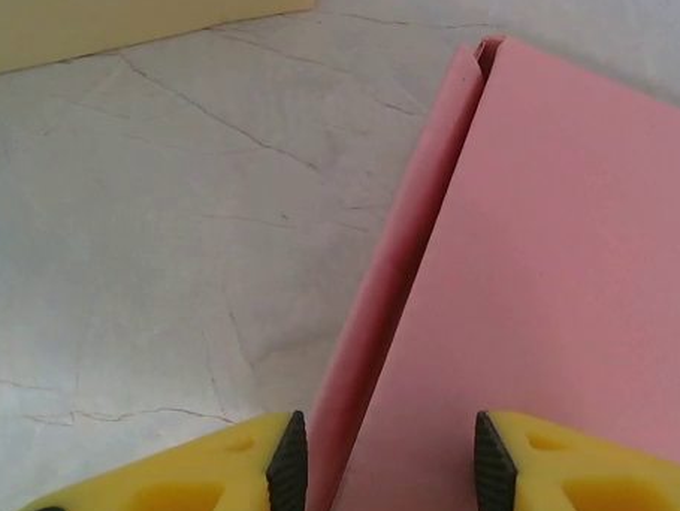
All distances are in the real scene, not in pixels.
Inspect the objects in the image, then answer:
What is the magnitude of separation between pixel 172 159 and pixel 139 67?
0.083ft

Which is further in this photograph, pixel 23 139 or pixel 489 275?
pixel 23 139

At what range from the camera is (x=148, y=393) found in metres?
0.151

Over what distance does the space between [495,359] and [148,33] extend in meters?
0.116

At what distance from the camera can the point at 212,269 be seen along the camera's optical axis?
5.95 inches

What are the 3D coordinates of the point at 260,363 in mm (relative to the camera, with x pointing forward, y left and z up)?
(150, 19, -27)

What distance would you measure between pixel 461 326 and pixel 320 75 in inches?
3.31

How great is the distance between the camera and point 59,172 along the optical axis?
5.99 inches

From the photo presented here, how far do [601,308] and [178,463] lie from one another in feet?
0.233

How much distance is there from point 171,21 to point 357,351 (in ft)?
0.316

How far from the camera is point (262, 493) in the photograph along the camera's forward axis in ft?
0.225

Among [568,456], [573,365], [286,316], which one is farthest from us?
[286,316]

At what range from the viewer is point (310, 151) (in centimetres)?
15.1

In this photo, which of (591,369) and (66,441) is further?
(66,441)

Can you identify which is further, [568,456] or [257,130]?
[257,130]

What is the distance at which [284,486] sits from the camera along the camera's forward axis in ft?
0.261

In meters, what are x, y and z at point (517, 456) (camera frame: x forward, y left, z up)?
(0.073, -0.022, -0.025)

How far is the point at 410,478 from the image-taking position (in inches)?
3.63

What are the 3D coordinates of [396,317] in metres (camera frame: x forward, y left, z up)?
(0.104, -0.010, -0.011)

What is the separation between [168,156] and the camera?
15.2 cm

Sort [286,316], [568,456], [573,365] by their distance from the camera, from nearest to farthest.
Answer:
1. [568,456]
2. [573,365]
3. [286,316]

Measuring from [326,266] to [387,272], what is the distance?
0.157 feet

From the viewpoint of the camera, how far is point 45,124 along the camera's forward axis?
0.153m
